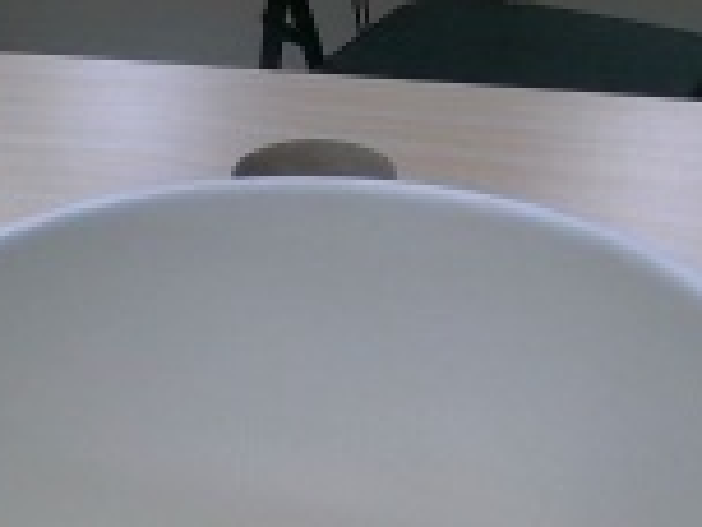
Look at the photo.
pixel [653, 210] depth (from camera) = 30.3 cm
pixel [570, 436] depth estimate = 8.8 cm
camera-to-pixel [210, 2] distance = 145.2 cm
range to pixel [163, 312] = 8.9 cm
